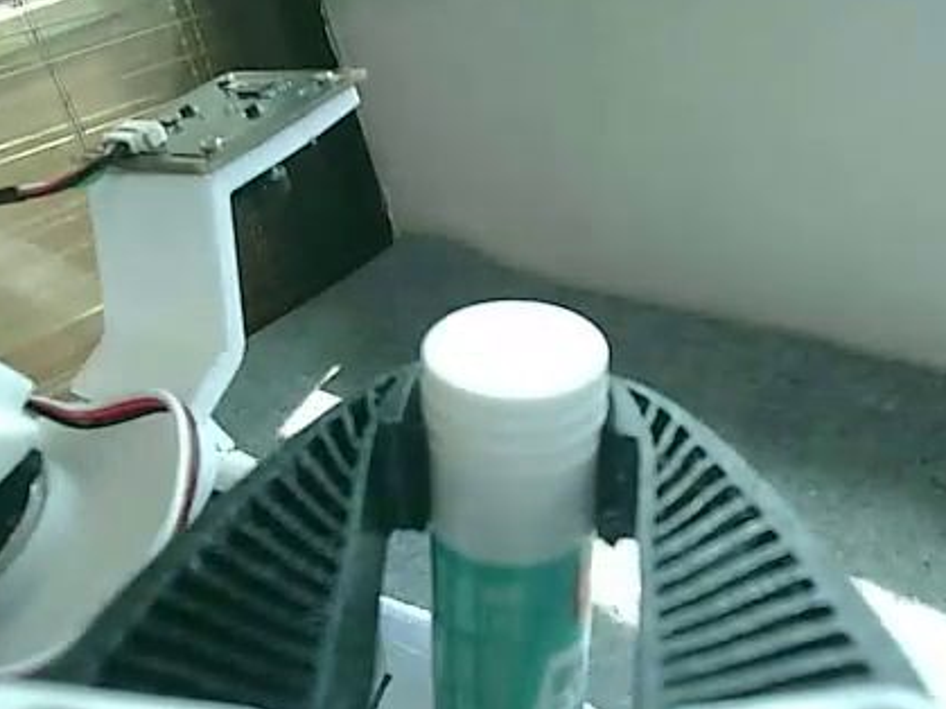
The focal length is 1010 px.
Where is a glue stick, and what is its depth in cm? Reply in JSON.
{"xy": [497, 427], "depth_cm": 11.1}
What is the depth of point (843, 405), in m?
0.521
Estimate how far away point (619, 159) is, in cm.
61.7
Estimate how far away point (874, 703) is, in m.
0.075
